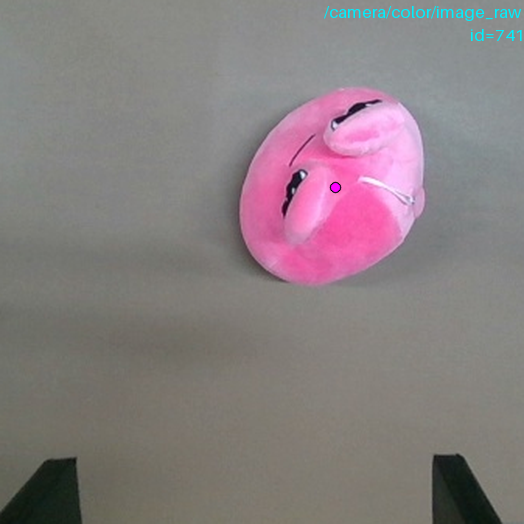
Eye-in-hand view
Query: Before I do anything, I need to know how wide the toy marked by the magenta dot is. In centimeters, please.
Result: 16.2 centimetres
